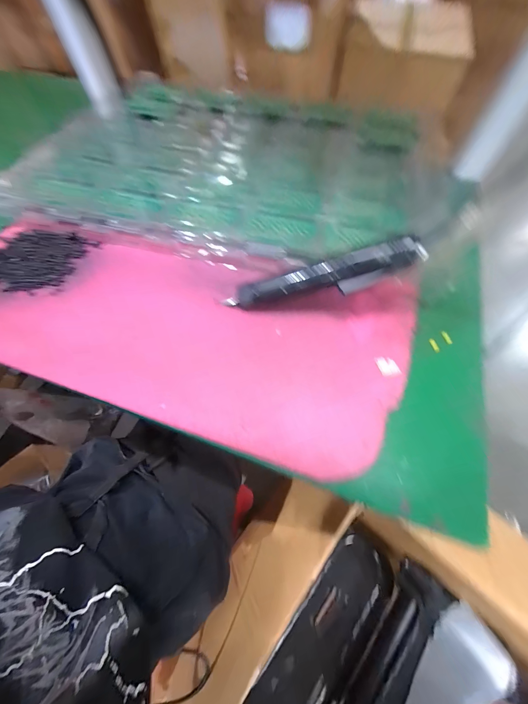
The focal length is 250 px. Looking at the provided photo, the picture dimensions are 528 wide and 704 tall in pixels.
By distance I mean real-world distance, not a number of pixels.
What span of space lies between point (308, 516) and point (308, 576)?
8.6 cm

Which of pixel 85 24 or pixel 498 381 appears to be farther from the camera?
pixel 498 381

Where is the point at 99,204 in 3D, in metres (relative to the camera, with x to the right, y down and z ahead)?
(-0.243, -0.218, 0.374)

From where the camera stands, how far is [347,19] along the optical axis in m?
0.87

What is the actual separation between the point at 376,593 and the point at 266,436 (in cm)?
59.9

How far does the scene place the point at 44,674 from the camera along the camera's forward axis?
0.620ft

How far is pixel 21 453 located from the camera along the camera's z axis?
0.76 meters

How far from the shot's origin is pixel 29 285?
1.140 ft

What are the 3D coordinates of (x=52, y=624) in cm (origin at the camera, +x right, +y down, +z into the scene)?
(-18.4, 23.8, 22.0)

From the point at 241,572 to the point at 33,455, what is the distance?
0.72 metres

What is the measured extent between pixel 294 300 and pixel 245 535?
56.7cm

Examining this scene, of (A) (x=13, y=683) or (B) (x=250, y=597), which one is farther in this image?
(B) (x=250, y=597)

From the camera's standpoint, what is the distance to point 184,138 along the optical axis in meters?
0.45

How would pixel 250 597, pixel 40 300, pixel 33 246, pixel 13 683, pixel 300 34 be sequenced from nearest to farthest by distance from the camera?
pixel 13 683
pixel 40 300
pixel 33 246
pixel 250 597
pixel 300 34

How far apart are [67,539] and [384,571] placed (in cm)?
65.5

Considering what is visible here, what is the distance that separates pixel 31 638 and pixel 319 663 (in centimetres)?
64.4

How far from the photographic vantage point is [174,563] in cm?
33.6

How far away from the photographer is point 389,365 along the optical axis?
0.927 ft

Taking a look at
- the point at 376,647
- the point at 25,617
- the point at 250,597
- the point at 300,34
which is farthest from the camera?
the point at 300,34

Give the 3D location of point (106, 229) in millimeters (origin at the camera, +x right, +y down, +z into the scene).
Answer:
(-235, -183, 378)

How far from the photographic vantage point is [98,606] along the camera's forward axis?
24.1cm

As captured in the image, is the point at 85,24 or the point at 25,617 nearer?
the point at 25,617

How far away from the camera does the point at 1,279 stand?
35.6 centimetres
